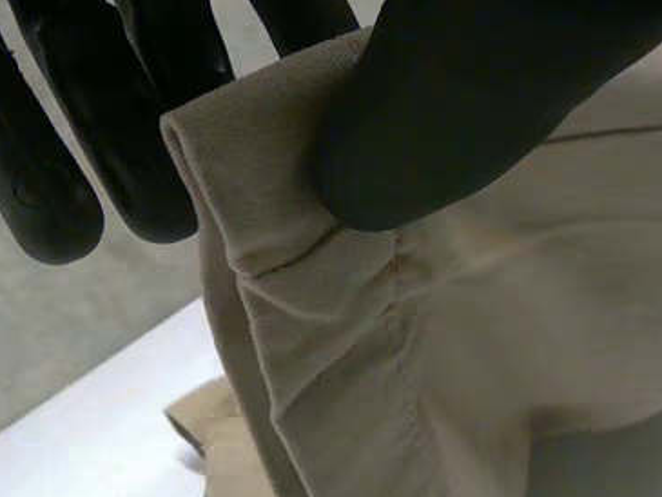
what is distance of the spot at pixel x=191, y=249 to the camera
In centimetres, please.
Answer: 87.7 centimetres
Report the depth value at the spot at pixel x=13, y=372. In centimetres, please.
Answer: 77.0 centimetres
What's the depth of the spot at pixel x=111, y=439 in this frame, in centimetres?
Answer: 67.1 centimetres
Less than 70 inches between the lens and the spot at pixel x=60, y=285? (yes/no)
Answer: Yes
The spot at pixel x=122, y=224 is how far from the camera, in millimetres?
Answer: 827 millimetres
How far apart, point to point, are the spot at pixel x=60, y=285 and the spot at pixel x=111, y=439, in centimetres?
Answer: 21.2 centimetres
